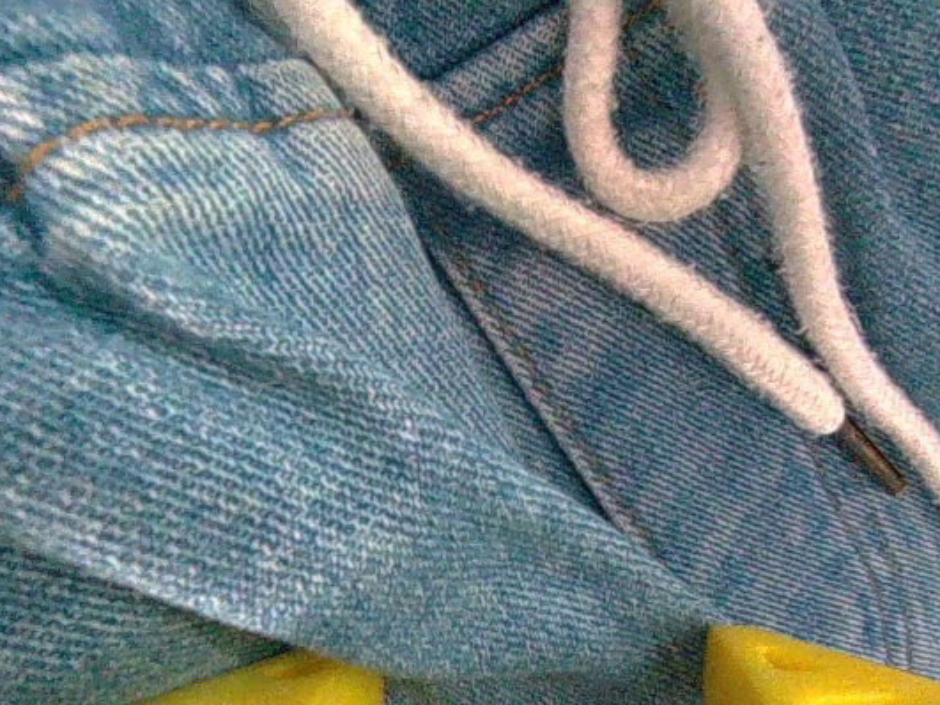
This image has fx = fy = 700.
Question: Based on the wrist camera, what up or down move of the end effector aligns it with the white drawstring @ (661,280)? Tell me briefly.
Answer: Just 4.9 centimetres up.

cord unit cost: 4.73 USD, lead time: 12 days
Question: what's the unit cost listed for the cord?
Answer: 4.73 USD

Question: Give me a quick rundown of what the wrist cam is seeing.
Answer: A close-up of rumpled blue denim with orange-brown stitching, with thick white cord lying across the upper part. Two yellow gripper tips show at the bottom edge.

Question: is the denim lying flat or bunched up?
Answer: Bunched up, with folds

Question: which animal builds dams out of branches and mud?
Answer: Beavers build dams out of branches and mud.

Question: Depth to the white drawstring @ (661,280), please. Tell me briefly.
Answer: About 8.4 centimetres.

